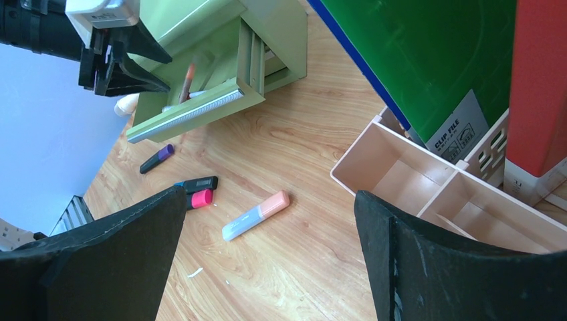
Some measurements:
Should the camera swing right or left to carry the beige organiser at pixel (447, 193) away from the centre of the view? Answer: left
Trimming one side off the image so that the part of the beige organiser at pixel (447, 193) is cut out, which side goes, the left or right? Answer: right
